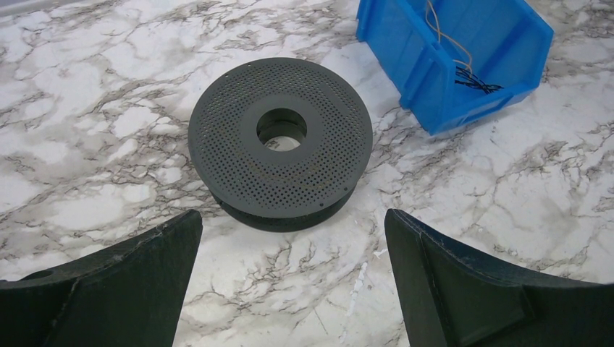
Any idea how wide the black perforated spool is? 7.7 inches
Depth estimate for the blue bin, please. 16.3 inches
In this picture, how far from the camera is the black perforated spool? 14.0 inches
